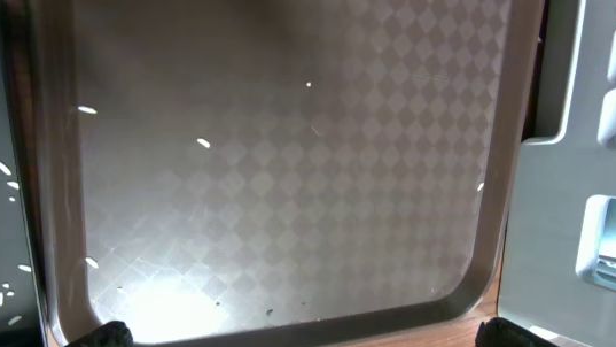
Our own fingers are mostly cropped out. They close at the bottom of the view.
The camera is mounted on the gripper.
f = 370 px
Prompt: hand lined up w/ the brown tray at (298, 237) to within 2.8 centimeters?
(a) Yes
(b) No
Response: (b) No

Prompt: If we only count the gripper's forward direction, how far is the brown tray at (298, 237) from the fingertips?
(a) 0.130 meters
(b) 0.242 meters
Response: (a) 0.130 meters

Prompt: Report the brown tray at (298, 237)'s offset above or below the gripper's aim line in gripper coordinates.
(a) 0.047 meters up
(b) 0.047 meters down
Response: (b) 0.047 meters down

